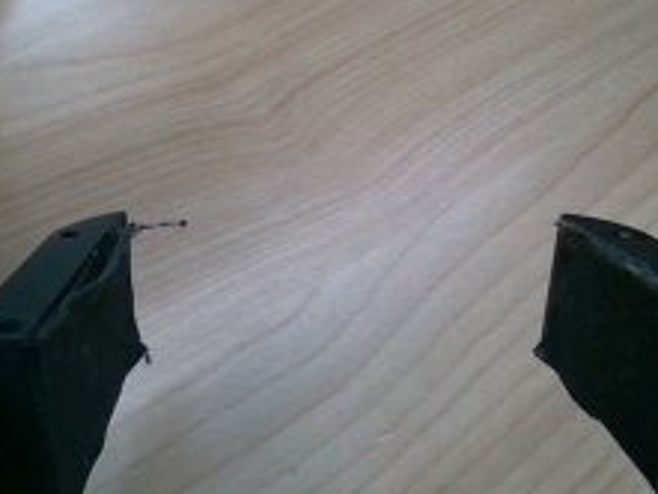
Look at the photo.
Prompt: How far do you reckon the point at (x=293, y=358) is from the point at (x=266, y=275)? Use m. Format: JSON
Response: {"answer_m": 0.021}

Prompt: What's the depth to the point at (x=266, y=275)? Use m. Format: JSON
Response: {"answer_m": 0.152}

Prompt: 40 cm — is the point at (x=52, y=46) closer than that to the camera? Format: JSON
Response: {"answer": true}

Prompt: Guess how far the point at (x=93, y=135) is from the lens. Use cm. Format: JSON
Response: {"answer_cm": 16.2}

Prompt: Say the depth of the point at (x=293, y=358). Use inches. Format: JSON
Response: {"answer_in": 5.7}

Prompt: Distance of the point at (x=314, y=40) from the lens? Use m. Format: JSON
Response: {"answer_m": 0.190}

